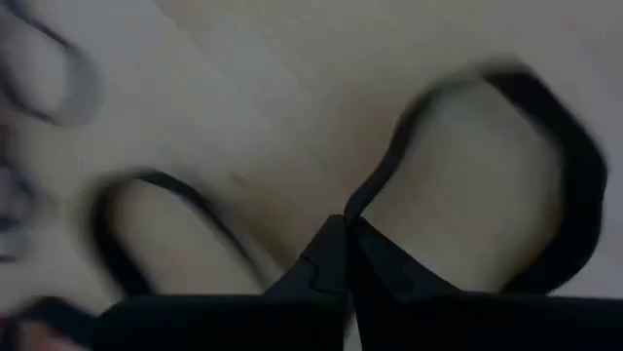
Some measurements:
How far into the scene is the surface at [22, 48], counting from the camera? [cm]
13.3
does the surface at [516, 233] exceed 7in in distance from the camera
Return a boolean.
False
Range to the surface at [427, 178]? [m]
0.115
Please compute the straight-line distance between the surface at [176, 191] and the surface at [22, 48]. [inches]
3.5
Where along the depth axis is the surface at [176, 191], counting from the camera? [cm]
13.3
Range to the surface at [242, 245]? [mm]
132
